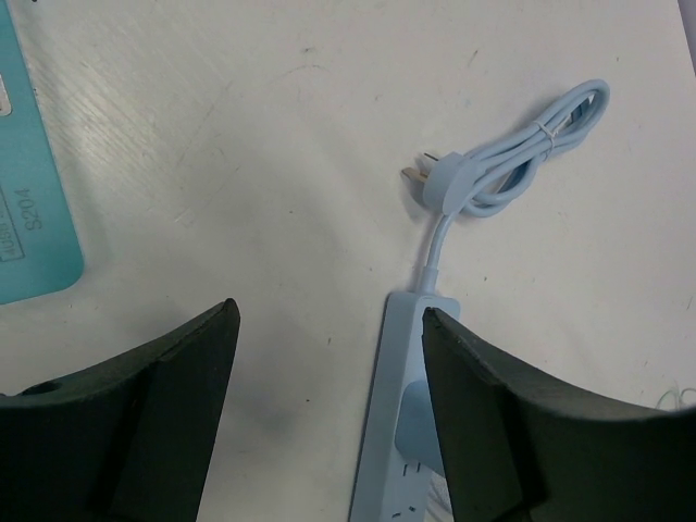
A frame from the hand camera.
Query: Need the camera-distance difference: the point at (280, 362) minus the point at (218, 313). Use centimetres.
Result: Around 11.0 cm deeper.
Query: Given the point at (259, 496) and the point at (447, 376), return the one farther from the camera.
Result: The point at (259, 496) is further.
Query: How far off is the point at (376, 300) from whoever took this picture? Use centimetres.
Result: Around 27.4 cm.
